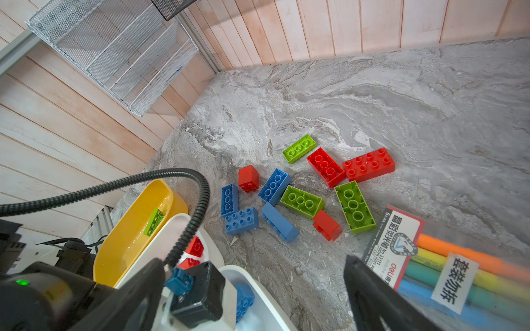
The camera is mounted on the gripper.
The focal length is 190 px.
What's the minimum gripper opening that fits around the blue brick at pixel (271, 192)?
0.039 m.
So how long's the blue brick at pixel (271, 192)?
0.066 m.
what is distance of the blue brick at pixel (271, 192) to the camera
0.343 m.
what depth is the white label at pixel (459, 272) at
0.185 m.
